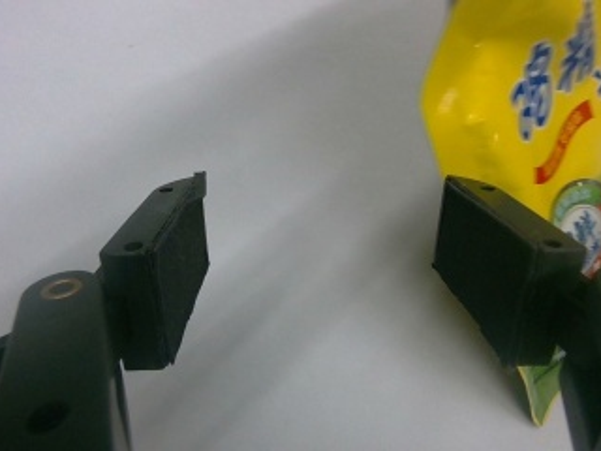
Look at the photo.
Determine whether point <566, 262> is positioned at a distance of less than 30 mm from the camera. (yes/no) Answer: no
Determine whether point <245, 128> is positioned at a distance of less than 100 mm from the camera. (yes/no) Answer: no
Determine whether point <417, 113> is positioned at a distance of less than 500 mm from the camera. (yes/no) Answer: yes
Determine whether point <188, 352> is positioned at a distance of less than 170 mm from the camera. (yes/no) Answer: yes
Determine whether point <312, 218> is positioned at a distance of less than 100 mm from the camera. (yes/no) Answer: no
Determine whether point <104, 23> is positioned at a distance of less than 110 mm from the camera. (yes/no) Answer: no
